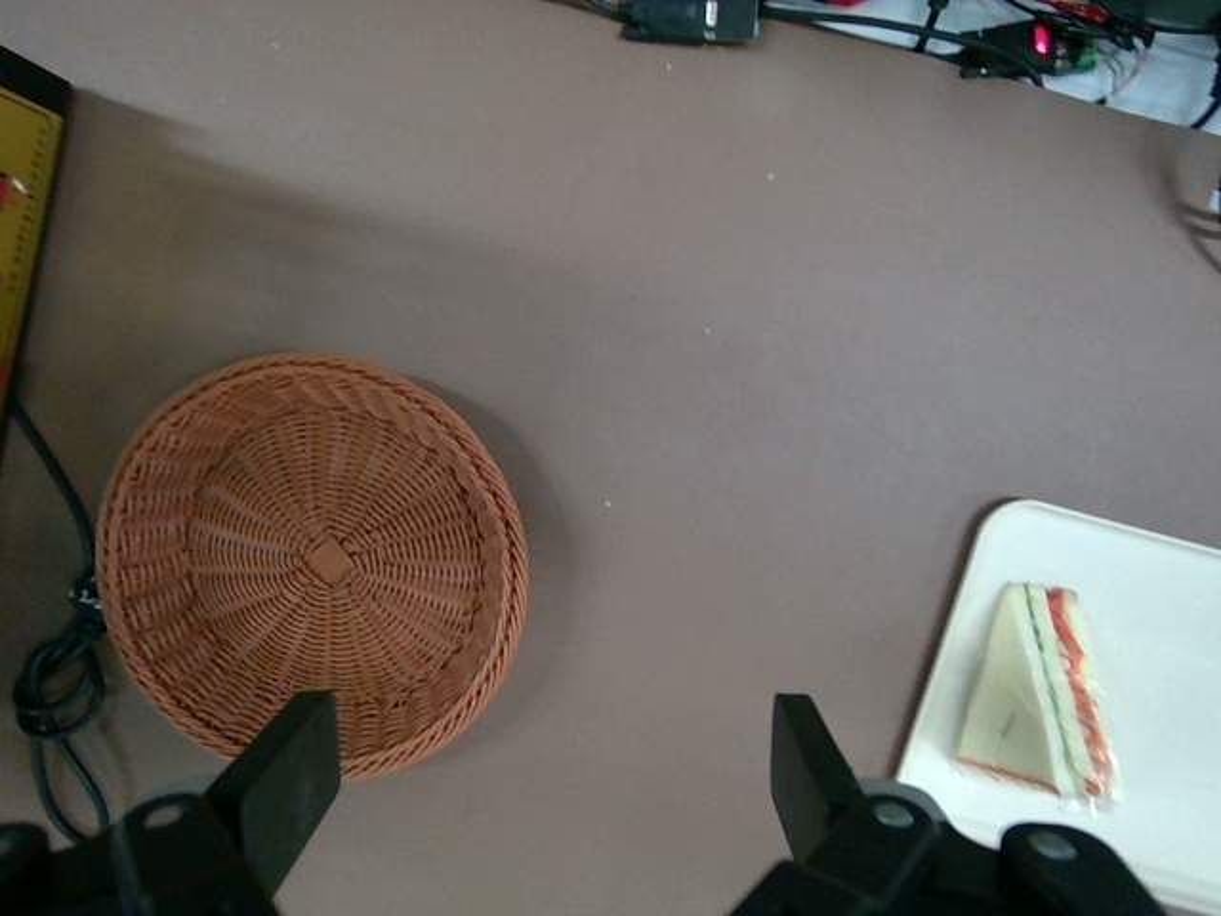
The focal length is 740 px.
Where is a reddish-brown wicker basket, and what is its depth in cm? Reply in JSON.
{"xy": [311, 529], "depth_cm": 52.9}
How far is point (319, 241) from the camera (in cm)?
52.2
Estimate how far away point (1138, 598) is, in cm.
53.9
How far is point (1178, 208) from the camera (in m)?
0.509
